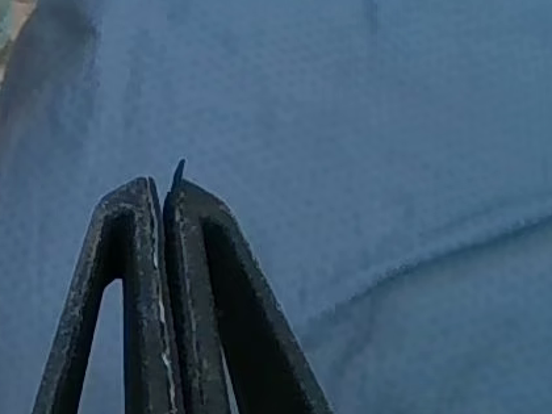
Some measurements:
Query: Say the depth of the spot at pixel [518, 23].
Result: Approx. 21.0in.
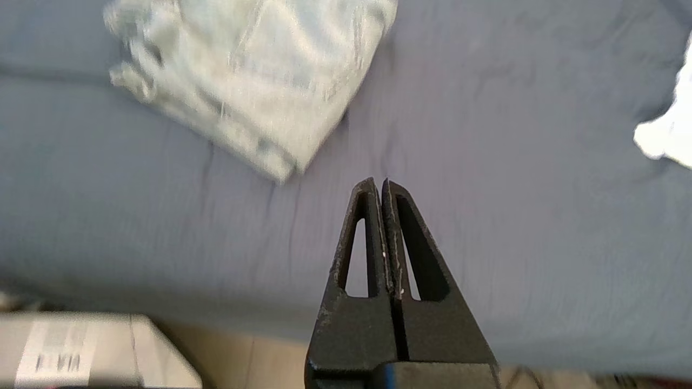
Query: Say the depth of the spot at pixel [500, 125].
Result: Approx. 17.2in.
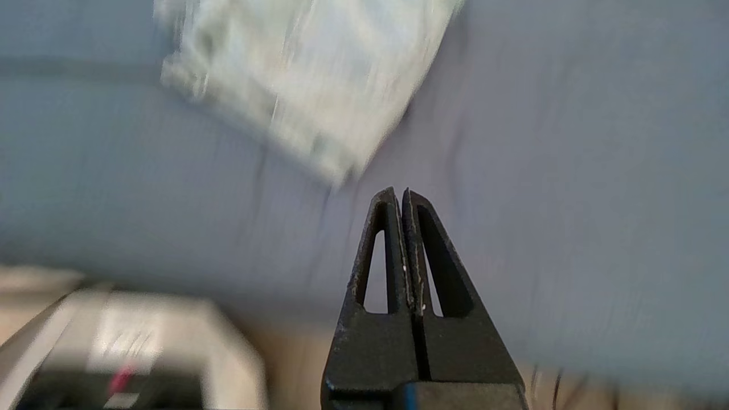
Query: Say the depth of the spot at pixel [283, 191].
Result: Approx. 15.0in.
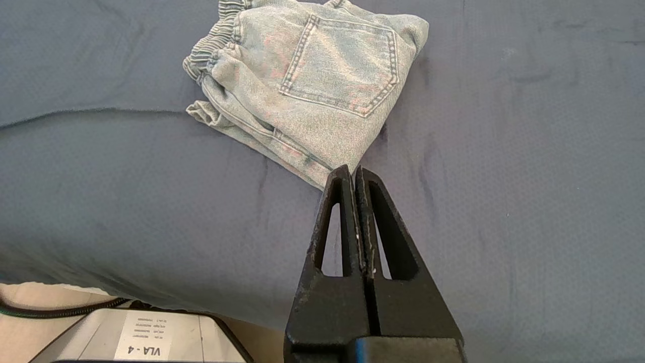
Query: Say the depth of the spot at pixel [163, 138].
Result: Approx. 17.1in.
